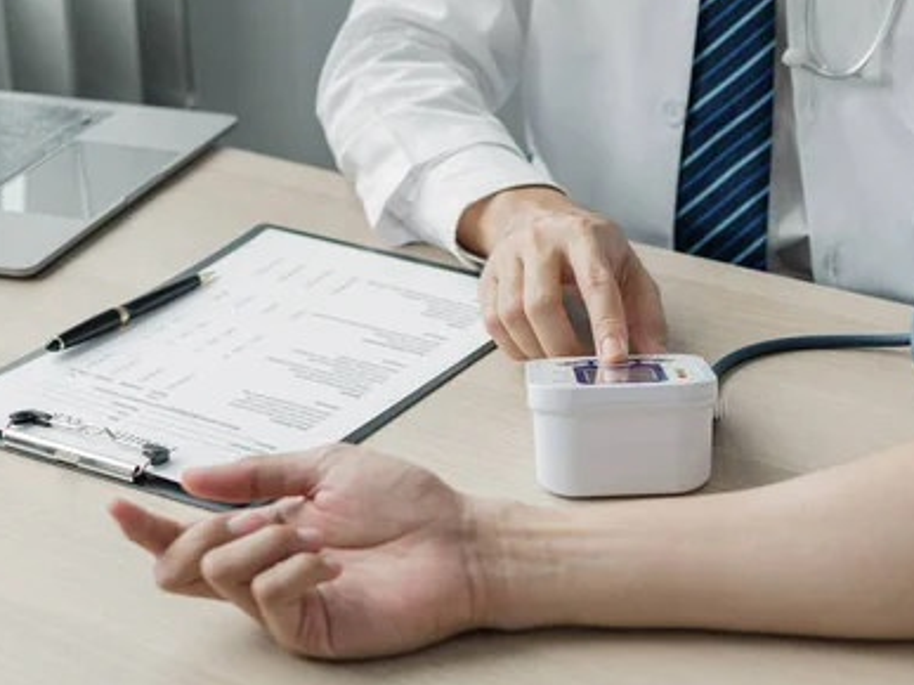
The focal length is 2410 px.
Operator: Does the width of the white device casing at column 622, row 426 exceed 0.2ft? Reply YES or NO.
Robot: YES
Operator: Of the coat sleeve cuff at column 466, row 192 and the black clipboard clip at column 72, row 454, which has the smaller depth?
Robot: Going with the black clipboard clip.
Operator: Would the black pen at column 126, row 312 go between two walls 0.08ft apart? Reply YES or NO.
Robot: YES
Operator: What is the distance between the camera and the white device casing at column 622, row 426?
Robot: 4.7ft.
